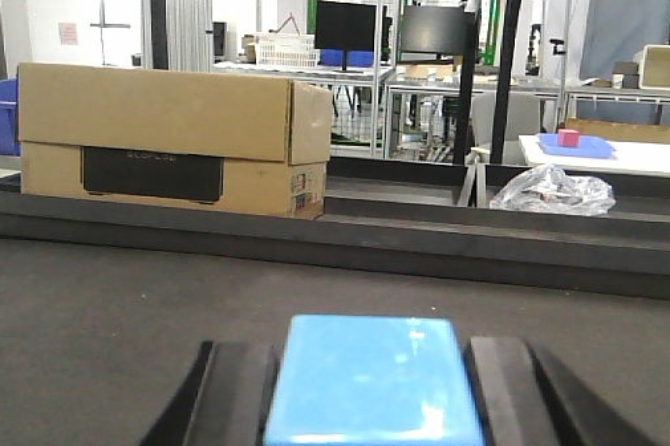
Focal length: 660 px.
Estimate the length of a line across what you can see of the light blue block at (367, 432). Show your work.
Physical size ≈ 2.9 cm
Opposite edges: (264, 432), (483, 432)
Size in pixels = 483 - 264 = 219 px
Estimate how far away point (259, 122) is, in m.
1.008
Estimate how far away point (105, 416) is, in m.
0.631
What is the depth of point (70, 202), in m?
1.060
